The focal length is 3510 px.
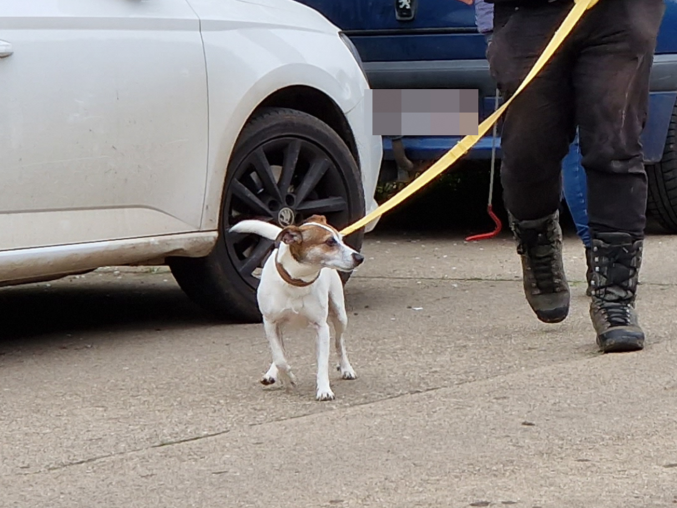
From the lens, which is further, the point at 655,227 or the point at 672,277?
the point at 655,227

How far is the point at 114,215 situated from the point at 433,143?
4.17 m

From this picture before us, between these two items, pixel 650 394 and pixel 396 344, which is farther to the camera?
pixel 396 344

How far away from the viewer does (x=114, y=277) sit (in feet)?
51.3

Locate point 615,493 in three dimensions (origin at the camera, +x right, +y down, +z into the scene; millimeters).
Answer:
(602, 521, 7651)

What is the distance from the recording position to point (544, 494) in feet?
25.2

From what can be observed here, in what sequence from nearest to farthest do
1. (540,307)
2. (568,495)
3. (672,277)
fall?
1. (568,495)
2. (540,307)
3. (672,277)

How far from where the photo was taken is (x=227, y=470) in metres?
8.34

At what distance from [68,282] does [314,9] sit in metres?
1.62

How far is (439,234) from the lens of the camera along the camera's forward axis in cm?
1723

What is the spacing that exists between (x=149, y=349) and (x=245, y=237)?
0.96 meters

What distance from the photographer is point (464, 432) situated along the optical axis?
8872 millimetres

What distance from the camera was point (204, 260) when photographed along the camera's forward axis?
1229cm

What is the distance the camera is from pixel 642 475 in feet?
26.0

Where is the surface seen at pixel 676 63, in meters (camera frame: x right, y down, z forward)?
(1.50, -0.84, 15.54)

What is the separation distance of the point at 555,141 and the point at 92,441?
7.70 ft

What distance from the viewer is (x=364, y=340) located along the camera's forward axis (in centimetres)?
1178

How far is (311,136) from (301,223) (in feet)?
1.15

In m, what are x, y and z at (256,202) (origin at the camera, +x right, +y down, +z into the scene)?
(-0.29, -0.18, 12.40)

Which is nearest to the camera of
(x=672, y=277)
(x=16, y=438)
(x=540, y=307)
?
(x=16, y=438)

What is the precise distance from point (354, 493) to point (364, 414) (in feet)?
5.24

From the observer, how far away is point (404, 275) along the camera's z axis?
582 inches
